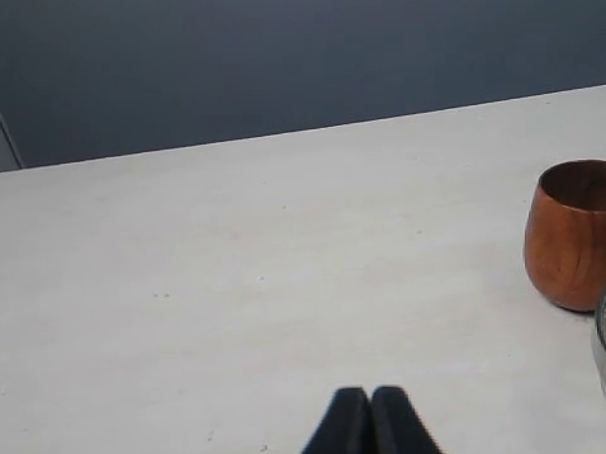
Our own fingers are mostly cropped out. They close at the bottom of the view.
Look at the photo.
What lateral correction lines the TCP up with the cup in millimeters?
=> right: 129
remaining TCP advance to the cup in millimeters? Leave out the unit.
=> 234
